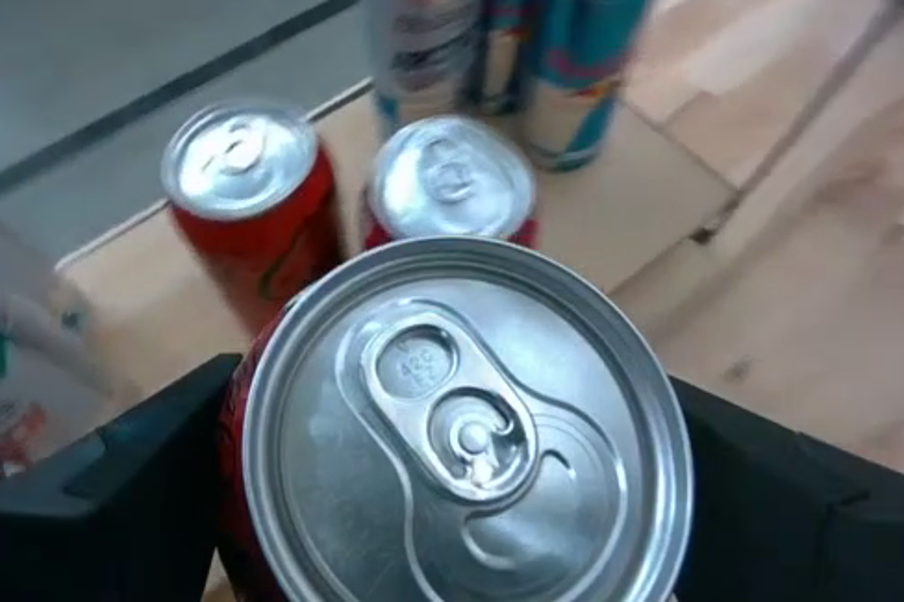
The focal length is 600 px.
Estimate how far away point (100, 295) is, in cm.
33.0
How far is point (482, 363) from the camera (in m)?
0.074
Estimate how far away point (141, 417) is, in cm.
7.8
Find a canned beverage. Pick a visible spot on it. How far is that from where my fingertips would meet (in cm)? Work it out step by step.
Where the fingertips would meet: pixel (427, 382), depth: about 11.0 cm
Canned beverage: pixel (451, 188), depth: about 19.8 cm
Ahead = object depth - fingertip depth = 19.8 - 11.0 = 8.8 cm
Right of the fingertips: about 1.6 cm
Down from the fingertips: about -4.9 cm
Total distance = sqrt(ahead^2 + right^2 + down^2) = sqrt(8.8^2 + 1.6^2 + (-4.9)^2) = 10.2 cm
